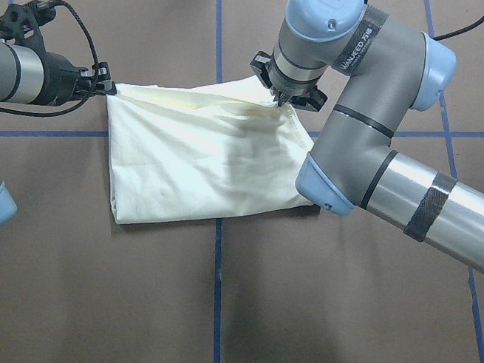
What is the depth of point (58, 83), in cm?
70.5
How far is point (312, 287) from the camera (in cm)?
80.5
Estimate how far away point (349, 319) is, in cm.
79.1
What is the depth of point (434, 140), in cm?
89.8
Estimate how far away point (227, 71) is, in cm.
94.0
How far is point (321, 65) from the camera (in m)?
0.635
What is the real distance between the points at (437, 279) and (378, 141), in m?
0.350
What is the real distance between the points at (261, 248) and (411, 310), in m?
0.248
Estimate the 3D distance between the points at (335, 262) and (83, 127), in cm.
48.4
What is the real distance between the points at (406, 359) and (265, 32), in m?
0.623
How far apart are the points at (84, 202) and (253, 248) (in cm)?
29.0
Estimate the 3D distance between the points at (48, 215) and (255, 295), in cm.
36.1
